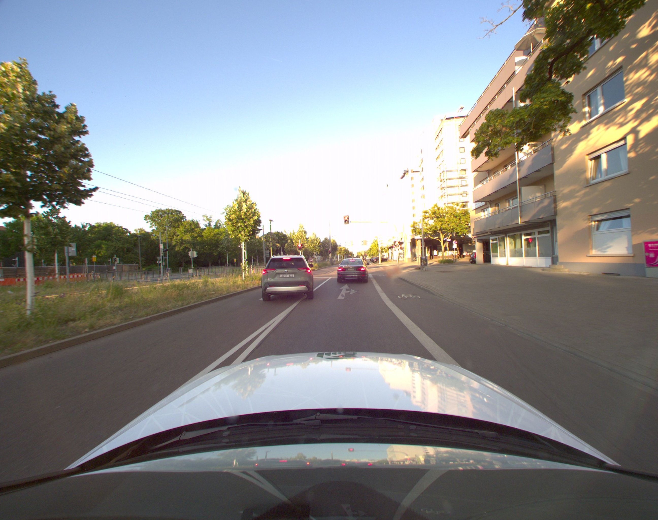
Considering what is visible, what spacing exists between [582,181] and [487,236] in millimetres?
12949

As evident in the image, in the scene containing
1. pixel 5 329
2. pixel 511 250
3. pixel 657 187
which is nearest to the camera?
pixel 5 329

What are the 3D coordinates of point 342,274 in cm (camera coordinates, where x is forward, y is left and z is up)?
(1444, -50, -94)

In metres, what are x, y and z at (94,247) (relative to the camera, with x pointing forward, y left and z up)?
(48.76, 47.40, 2.08)

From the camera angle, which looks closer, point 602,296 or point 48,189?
point 48,189

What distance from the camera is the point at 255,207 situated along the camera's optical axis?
52.3 feet

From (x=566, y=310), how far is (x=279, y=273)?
25.0 ft

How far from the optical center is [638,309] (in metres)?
5.23

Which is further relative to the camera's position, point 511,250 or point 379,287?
point 511,250

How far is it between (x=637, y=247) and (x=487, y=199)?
541 inches

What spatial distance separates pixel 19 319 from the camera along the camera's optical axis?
4987mm

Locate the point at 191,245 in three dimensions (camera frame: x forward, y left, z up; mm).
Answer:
(65049, 37442, 3382)

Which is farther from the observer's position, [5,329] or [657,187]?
[657,187]

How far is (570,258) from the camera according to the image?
41.0 ft

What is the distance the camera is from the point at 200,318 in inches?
251

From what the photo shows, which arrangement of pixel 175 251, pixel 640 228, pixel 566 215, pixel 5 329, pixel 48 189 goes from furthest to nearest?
pixel 175 251 → pixel 566 215 → pixel 640 228 → pixel 48 189 → pixel 5 329

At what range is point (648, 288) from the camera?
703 centimetres

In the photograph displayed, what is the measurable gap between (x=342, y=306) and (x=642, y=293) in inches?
314

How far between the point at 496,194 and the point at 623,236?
11.2m

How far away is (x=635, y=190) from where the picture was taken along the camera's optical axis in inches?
368

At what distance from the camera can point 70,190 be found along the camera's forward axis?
239 inches

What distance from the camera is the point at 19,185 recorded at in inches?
204

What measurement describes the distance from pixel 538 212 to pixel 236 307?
16.9m
